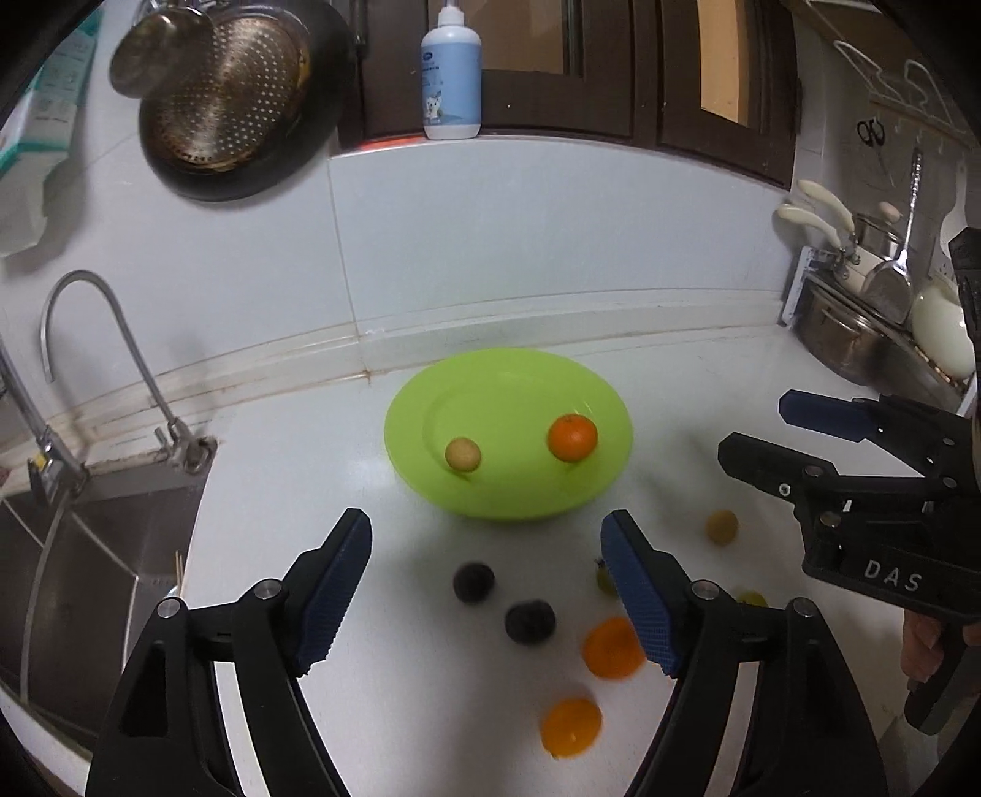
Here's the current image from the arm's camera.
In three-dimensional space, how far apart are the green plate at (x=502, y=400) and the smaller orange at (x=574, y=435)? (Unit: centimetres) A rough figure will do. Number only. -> 10
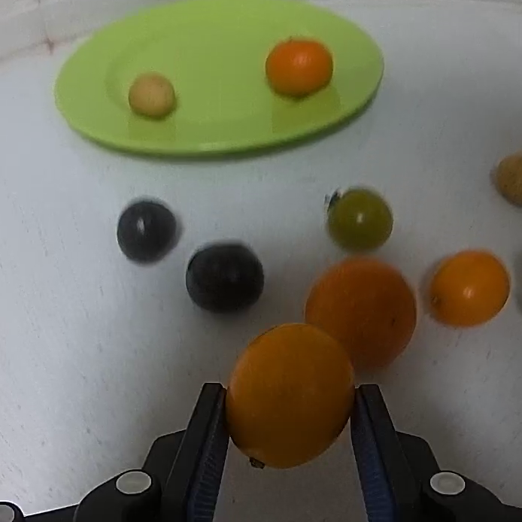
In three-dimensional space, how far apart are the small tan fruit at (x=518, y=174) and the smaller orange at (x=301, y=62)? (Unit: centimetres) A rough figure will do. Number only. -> 14
